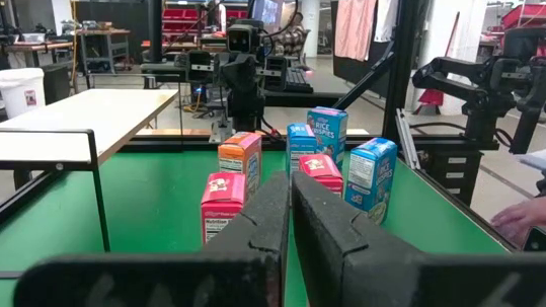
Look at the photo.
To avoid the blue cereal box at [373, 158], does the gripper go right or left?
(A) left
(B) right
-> A
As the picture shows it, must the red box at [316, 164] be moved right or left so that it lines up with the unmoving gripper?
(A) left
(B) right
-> A
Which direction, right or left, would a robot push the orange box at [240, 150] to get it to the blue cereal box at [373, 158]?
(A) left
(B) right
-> B
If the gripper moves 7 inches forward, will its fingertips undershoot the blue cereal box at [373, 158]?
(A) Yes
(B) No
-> A
